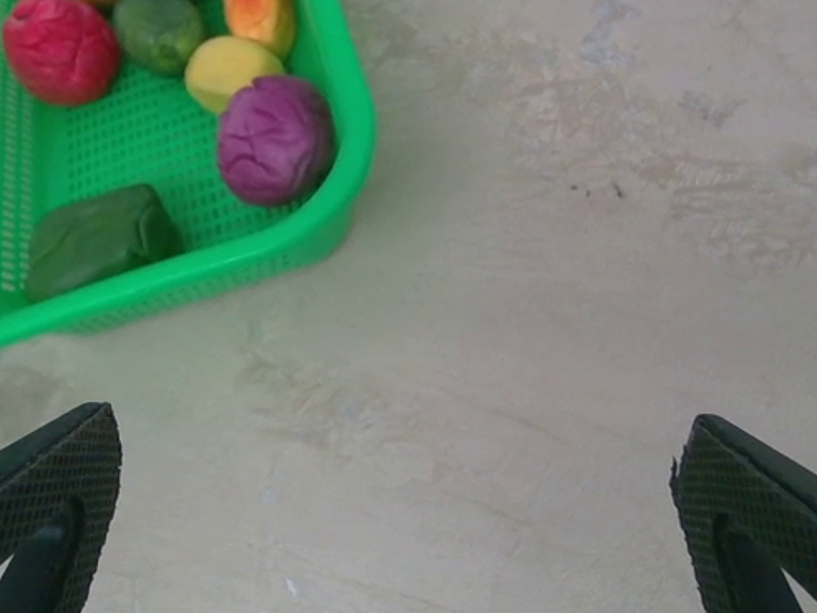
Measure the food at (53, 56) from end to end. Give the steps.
Physical size ≈ 6.9 cm
Endpoints: (24, 85), (97, 13)
Size in the image = √((97 − 24)² + (85 − 13)²) = 103 px
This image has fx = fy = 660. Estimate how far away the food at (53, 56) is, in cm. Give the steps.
Distance from the camera = focal length × physical size ÷ size in the image = 660 × 6.9 ÷ 103 = 44.2 cm
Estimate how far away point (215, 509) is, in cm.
33.6
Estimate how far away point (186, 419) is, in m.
0.359
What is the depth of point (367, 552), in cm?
31.3
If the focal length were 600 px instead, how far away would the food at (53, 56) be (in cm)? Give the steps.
Distance from the camera = focal length × physical size ÷ size in the image = 600 × 6.9 ÷ 103 = 40.2 cm
